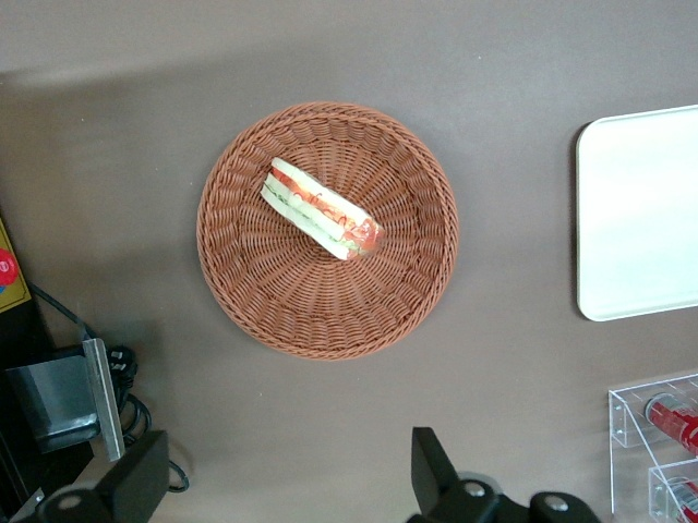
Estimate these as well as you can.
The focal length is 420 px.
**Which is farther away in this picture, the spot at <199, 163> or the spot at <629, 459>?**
The spot at <629, 459>

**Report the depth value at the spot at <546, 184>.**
53.4 cm

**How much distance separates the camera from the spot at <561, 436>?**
62.4 cm

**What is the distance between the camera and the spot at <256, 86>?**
48.3 cm

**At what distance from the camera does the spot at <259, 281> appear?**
52.5 cm

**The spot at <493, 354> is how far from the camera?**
58.5 cm

